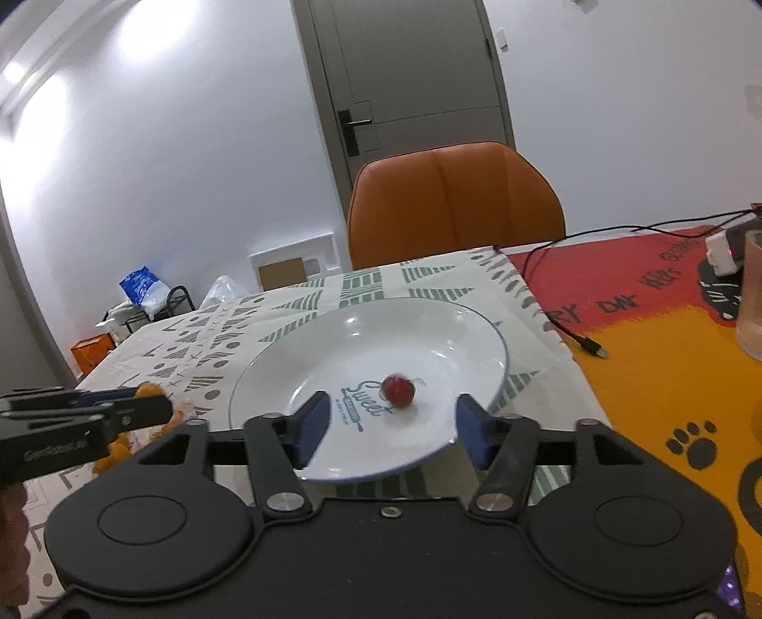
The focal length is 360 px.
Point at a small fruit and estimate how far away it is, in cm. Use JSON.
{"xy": [398, 390], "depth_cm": 24.9}
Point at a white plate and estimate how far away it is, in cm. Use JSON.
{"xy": [443, 344], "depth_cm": 29.7}
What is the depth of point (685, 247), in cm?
40.2
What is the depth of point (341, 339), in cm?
33.5
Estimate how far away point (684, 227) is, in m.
0.460
